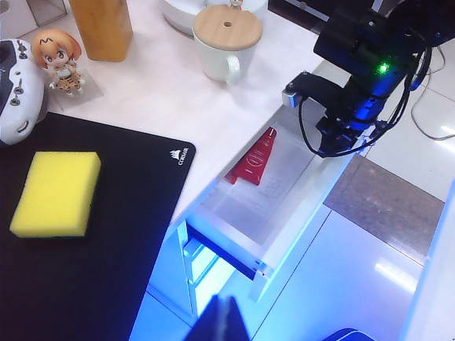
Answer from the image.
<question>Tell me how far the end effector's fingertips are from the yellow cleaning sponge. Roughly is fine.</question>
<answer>15 inches</answer>
